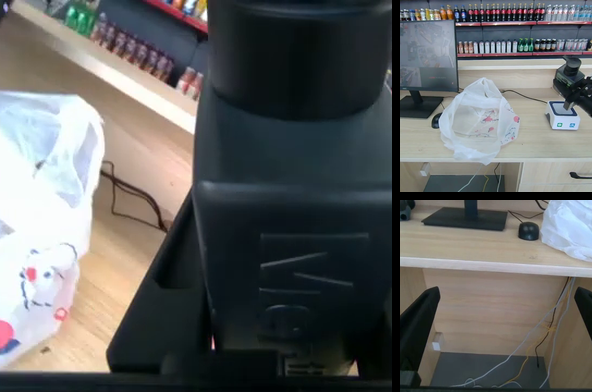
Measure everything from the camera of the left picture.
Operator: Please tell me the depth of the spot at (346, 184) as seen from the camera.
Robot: Approx. 5.0 centimeters.
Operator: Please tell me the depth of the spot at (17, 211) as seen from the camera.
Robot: Approx. 36.3 centimeters.
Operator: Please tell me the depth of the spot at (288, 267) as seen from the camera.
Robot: Approx. 6.0 centimeters.
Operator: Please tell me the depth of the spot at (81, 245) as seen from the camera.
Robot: Approx. 33.4 centimeters.
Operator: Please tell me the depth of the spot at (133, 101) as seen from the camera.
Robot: Approx. 58.1 centimeters.
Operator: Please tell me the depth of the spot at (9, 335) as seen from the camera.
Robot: Approx. 25.5 centimeters.
